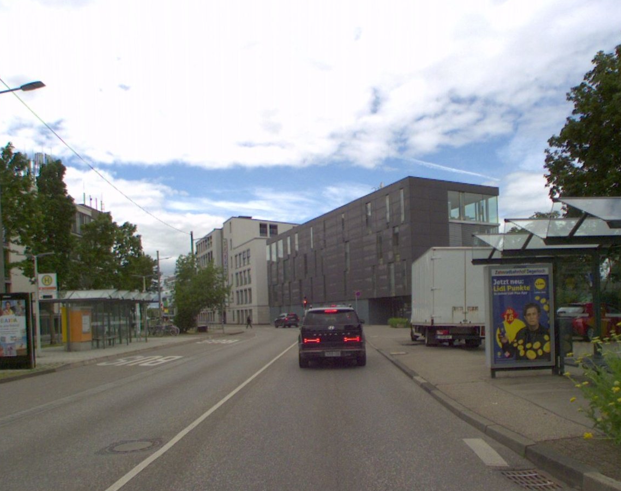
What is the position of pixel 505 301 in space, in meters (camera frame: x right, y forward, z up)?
(3.87, 10.39, -1.11)

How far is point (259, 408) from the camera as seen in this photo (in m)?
8.35

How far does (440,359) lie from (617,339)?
30.4 feet

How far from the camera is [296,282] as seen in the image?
239ft

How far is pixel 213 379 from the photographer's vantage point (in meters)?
12.6

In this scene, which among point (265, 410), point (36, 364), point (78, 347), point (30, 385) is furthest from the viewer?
point (78, 347)

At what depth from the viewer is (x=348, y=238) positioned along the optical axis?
58591 millimetres

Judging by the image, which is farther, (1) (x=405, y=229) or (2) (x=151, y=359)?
(1) (x=405, y=229)

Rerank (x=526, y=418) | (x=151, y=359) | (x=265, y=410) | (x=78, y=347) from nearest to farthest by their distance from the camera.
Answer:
(x=526, y=418), (x=265, y=410), (x=151, y=359), (x=78, y=347)

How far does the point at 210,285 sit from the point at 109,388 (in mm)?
34236

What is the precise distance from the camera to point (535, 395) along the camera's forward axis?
792cm

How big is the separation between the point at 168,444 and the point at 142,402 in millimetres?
3950

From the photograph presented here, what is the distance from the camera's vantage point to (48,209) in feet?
117

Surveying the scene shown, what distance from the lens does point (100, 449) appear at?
6.23 meters

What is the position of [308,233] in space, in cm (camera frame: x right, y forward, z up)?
(-19, 6871, 136)

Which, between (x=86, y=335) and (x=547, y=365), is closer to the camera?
(x=547, y=365)

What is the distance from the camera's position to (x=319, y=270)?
65555mm

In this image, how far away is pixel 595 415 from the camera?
544 centimetres

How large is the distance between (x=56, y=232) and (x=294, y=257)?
40.7 m

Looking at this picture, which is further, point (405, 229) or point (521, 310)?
point (405, 229)

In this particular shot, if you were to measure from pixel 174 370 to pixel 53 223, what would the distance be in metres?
23.9

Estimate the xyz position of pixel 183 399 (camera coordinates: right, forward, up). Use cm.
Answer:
(-246, 996, -295)

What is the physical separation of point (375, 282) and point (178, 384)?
138 ft
